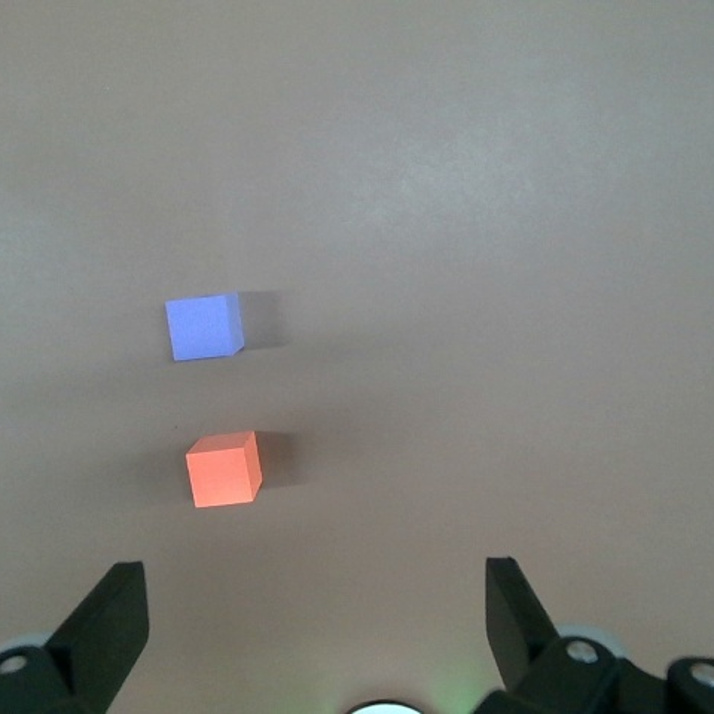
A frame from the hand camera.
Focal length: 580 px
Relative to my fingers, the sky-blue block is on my left.
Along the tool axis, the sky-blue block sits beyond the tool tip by 41.0 centimetres.
